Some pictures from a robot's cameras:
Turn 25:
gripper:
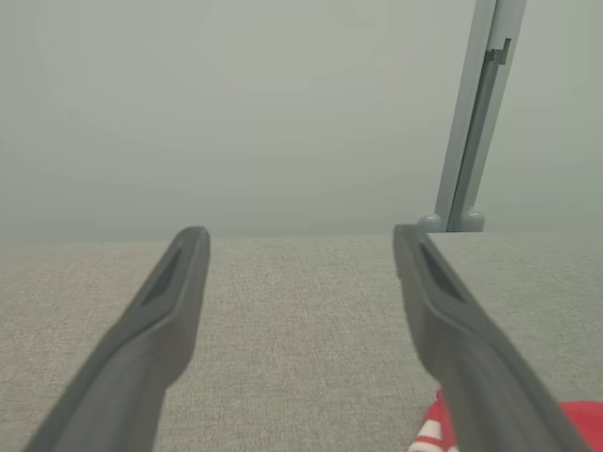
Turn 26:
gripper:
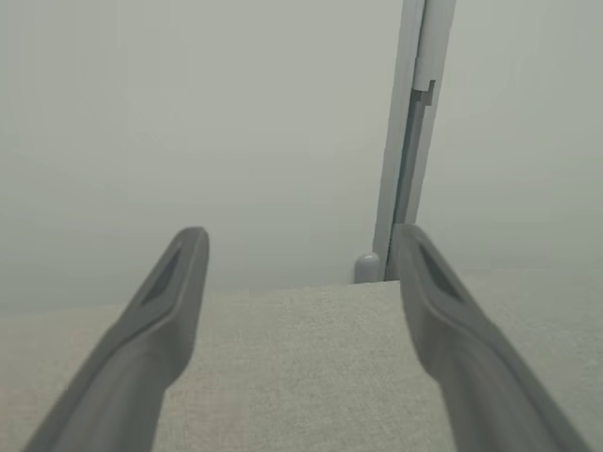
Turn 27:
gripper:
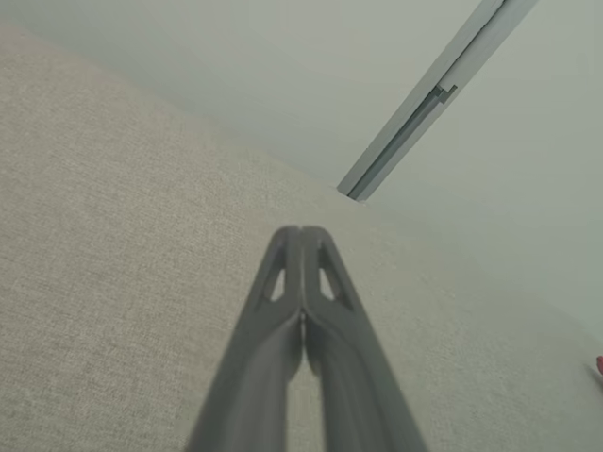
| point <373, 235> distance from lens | 0.47 m |
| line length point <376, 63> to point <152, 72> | 0.35 m |
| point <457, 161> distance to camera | 0.84 m |
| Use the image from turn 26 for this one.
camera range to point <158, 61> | 0.54 m |
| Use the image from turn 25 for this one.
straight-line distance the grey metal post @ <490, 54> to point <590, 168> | 0.27 m |
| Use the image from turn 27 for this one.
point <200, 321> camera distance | 0.26 m |
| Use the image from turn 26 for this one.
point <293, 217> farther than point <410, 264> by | 0.57 m |
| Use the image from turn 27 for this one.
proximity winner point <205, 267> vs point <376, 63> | Point <205, 267> |
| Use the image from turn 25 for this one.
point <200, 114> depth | 0.60 m |
